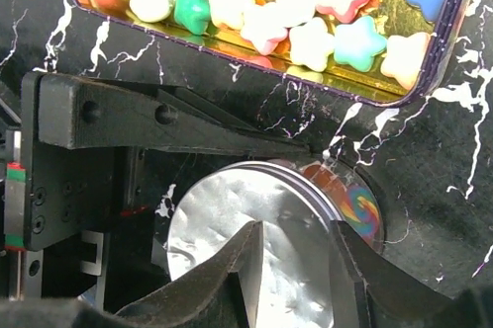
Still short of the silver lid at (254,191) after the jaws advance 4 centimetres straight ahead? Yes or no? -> No
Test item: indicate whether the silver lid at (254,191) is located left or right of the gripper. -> Left
